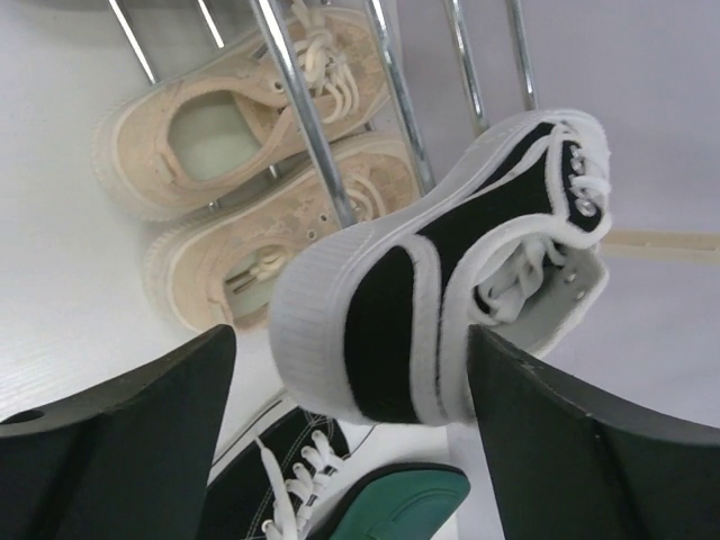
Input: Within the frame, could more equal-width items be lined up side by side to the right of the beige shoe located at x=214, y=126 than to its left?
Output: Yes
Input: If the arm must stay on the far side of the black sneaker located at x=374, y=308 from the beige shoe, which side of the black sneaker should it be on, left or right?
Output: Right
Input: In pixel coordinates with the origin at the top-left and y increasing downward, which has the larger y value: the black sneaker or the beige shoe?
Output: The black sneaker
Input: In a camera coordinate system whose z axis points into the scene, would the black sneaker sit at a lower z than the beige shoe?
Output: Yes
